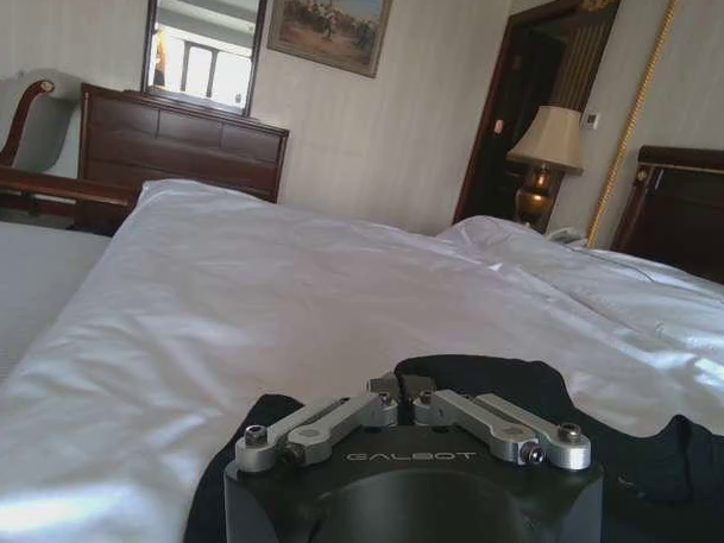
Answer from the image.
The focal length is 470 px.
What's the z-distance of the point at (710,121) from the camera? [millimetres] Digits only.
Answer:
2019
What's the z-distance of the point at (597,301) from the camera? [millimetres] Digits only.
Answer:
1176
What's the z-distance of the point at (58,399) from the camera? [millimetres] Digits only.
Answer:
380
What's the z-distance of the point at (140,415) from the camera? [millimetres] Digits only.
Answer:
384
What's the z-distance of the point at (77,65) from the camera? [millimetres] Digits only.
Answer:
2956
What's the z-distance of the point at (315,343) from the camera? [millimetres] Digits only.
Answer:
585
